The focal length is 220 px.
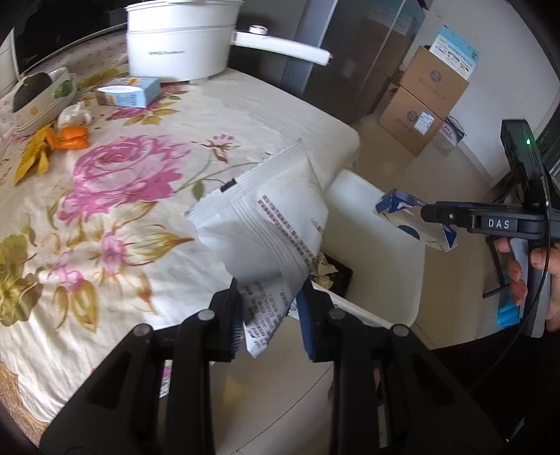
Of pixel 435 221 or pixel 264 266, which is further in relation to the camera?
pixel 435 221

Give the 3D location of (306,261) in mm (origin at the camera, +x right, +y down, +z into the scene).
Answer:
(17, 20, 99)

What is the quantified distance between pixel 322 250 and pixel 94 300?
500 mm

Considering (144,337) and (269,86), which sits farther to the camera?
(269,86)

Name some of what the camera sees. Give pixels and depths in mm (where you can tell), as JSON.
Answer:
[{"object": "bowl", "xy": [42, 94]}, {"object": "white printed snack packet", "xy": [276, 216], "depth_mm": 97}, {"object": "floral tablecloth", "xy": [140, 196], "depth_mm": 185}, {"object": "light blue carton", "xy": [131, 90], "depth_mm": 236}, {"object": "box", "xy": [402, 213], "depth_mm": 178}, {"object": "white electric pot", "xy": [178, 39]}]

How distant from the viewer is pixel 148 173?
201 millimetres

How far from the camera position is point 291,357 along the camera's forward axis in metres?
0.407

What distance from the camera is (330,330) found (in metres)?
0.073

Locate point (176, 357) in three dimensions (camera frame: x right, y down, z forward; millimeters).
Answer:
(-30, 44, 53)

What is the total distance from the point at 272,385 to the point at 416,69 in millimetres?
1435

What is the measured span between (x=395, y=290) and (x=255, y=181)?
1.162ft

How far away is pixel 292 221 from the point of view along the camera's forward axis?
0.321 feet

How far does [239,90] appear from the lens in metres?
0.339

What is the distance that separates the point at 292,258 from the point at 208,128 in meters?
0.234

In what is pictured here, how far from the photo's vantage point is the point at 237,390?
0.343 m

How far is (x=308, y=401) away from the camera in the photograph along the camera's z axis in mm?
356

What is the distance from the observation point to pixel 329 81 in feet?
1.633

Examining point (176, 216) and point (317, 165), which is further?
point (317, 165)
